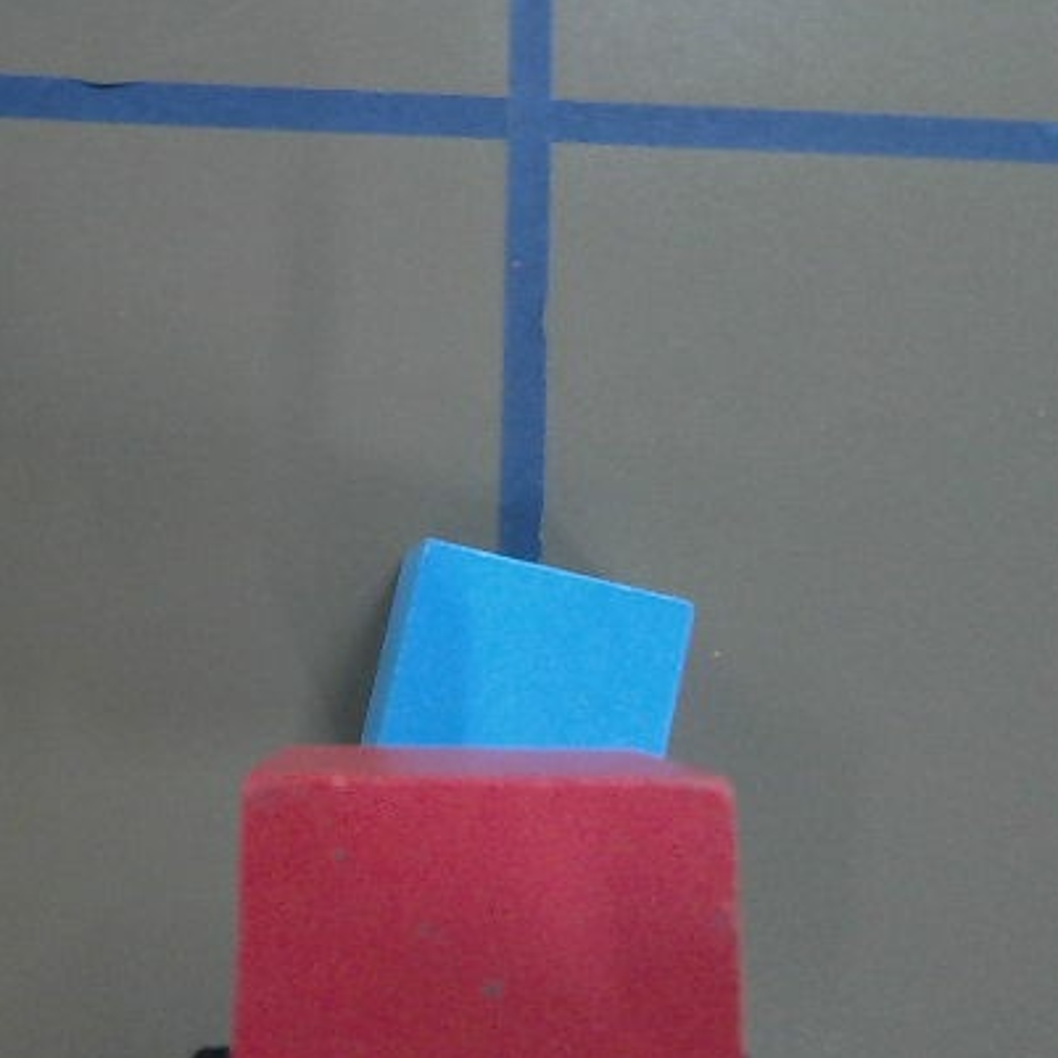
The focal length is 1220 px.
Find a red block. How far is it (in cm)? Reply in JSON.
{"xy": [463, 911], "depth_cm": 13.7}
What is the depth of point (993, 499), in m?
0.28
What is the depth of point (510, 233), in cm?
27.5
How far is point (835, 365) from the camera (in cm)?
27.6
